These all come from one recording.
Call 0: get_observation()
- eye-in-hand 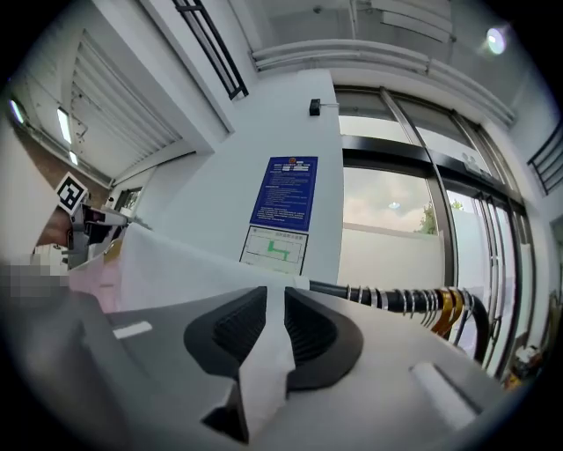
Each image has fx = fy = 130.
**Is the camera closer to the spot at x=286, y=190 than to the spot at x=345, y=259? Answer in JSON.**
{"value": true}

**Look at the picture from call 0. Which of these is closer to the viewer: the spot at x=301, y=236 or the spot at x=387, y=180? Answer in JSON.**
{"value": "spot at x=301, y=236"}

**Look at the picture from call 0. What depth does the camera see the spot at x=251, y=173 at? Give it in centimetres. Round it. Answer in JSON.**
{"value_cm": 80}

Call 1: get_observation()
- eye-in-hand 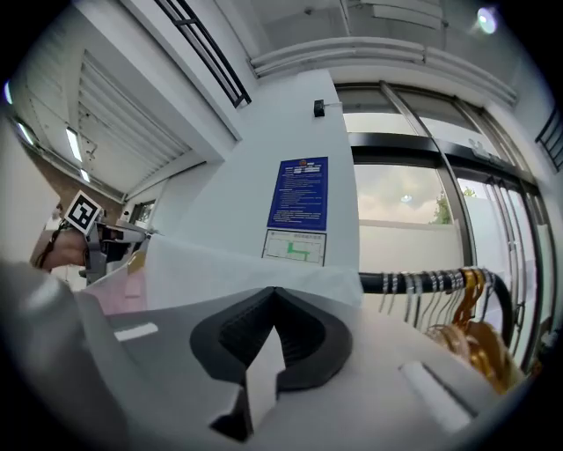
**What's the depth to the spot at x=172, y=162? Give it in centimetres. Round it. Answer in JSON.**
{"value_cm": 154}

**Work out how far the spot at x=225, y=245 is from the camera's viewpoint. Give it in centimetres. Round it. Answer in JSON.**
{"value_cm": 76}

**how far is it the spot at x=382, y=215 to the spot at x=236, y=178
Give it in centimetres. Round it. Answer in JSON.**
{"value_cm": 110}

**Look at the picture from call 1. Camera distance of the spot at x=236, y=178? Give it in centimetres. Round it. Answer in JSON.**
{"value_cm": 95}

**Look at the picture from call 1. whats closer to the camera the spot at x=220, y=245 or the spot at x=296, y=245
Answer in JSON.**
{"value": "spot at x=296, y=245"}

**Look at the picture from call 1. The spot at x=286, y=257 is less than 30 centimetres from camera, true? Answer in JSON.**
{"value": false}

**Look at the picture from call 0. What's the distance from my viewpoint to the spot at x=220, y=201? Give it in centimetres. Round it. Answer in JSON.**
{"value_cm": 79}

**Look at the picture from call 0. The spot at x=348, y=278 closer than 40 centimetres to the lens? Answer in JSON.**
{"value": false}

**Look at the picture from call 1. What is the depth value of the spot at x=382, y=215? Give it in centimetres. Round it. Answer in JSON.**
{"value_cm": 81}

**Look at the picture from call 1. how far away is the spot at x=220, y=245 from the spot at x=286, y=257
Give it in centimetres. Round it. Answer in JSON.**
{"value_cm": 43}

